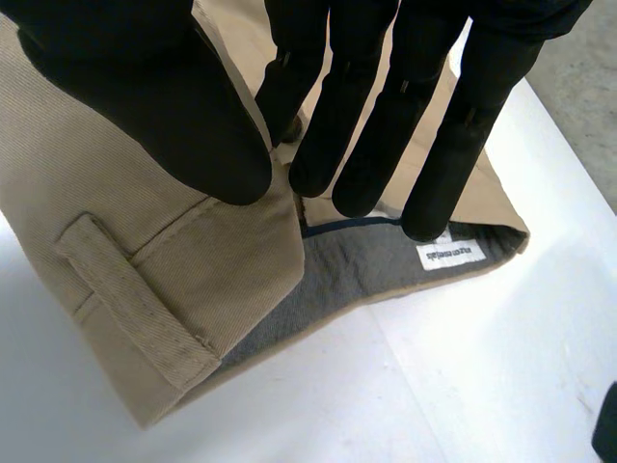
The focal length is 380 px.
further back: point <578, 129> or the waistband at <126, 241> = point <578, 129>
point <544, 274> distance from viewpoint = 0.33 meters
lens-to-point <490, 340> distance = 0.25 meters
